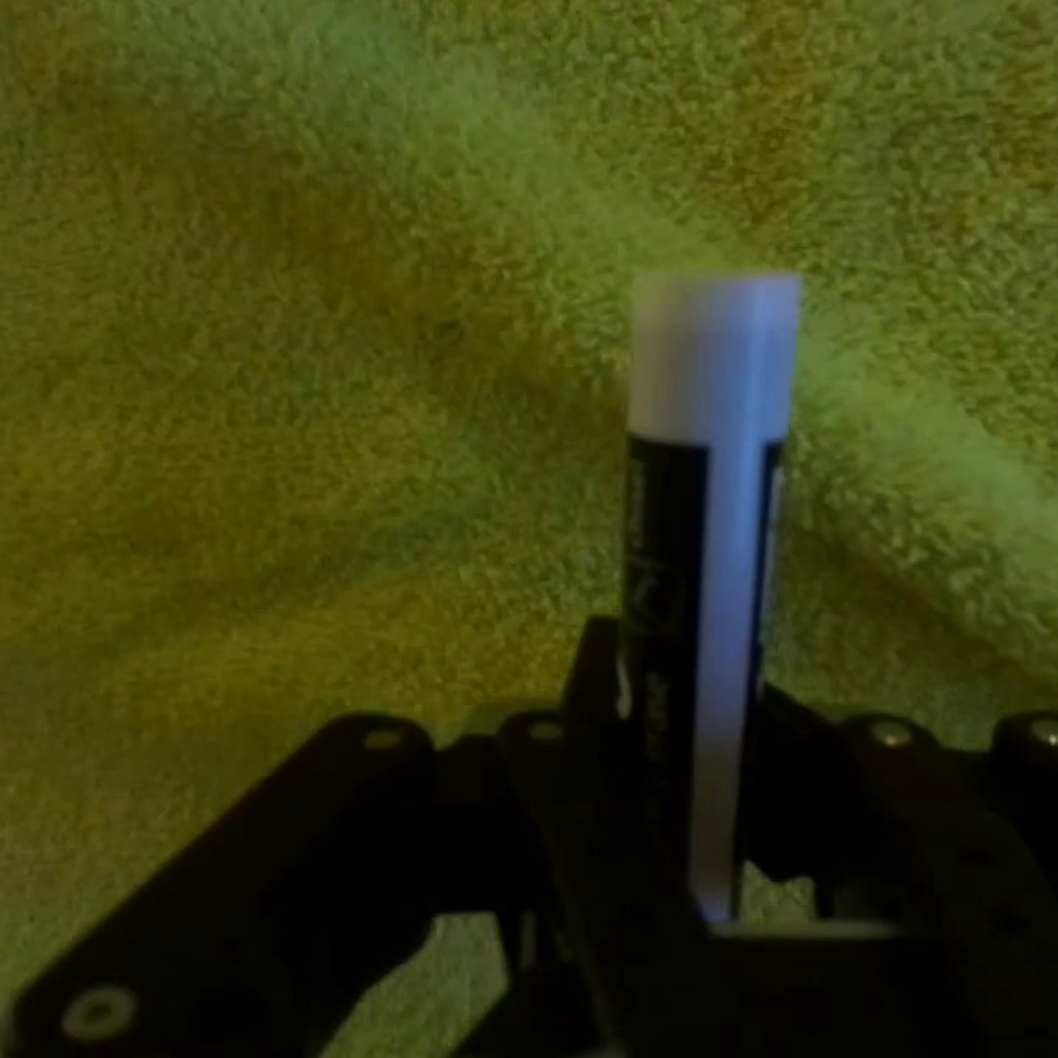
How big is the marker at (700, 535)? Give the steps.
True span ~ 7.0 cm
Endpoints: (680, 855), (718, 277)
Span in pixels = sqrt((718 - 680)**2 + (855 - 277)**2) = 579 px
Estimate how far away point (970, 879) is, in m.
0.093
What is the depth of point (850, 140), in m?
0.166
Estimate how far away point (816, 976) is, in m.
0.091
